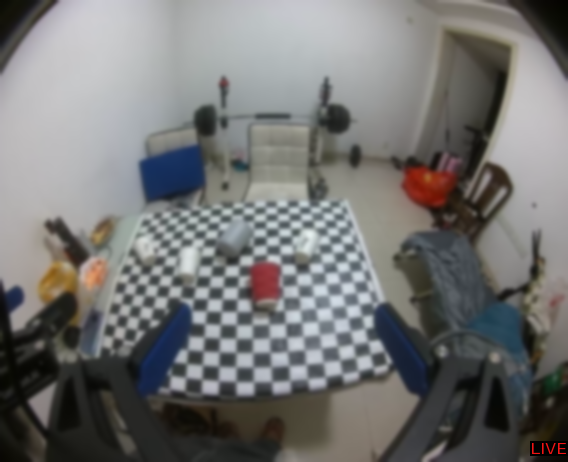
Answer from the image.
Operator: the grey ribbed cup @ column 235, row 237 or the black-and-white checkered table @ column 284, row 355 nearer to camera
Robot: the black-and-white checkered table
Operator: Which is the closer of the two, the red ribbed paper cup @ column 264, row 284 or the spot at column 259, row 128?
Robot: the red ribbed paper cup @ column 264, row 284
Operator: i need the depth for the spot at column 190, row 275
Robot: around 57.6 centimeters
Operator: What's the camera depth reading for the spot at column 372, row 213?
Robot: around 201.5 centimeters
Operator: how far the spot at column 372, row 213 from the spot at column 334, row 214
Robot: around 137.0 centimeters
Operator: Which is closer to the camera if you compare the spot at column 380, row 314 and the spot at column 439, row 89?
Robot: the spot at column 380, row 314
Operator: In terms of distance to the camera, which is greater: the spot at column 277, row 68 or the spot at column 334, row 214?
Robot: the spot at column 277, row 68
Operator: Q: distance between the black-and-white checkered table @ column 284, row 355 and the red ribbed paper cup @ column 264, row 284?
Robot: around 18.7 centimeters
